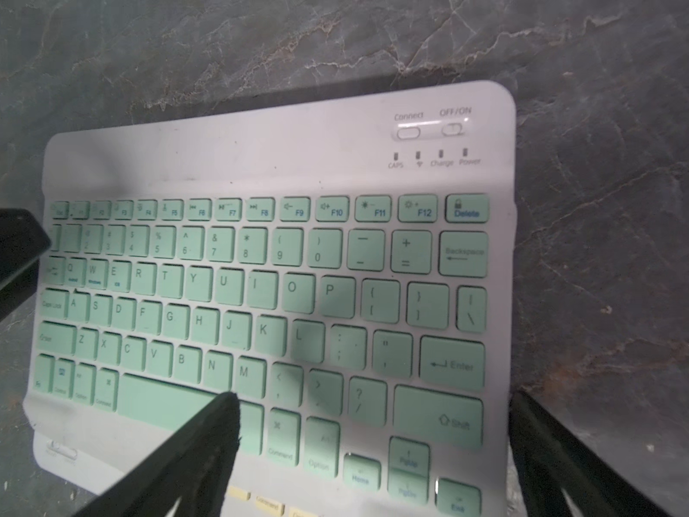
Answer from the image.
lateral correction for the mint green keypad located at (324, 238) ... left
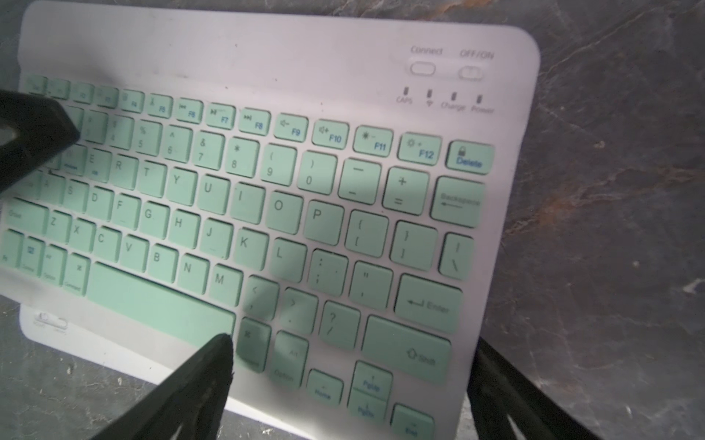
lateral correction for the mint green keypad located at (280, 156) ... left
